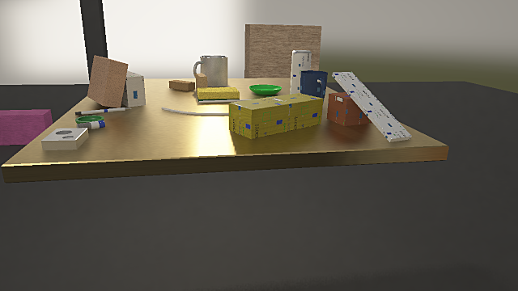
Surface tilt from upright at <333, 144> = 90°
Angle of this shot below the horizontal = 19°
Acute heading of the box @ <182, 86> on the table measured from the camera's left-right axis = 30°
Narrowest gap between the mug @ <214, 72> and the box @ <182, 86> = 1.6 inches
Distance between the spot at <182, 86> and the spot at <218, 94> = 7.9 inches
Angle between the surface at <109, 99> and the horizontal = 90°
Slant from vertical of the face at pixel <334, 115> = 0°
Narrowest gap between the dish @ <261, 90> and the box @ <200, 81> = 5.1 inches
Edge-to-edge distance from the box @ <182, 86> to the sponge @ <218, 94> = 3.7 inches
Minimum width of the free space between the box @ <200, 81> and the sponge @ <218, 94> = 1.0 inches
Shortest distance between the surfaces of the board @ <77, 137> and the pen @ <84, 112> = 6.5 inches
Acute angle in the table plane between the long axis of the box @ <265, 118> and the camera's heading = 51°
